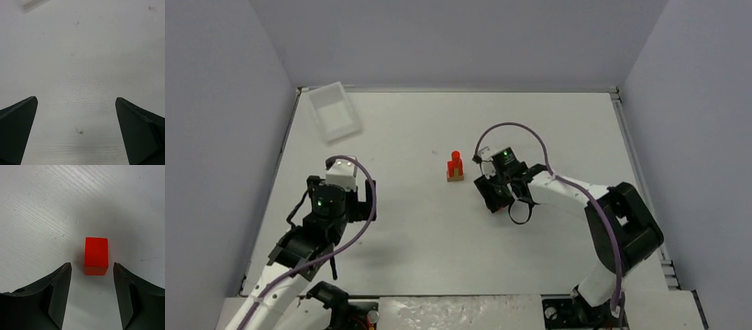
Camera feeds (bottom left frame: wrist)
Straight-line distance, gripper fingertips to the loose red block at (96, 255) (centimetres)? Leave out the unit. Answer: 1.6
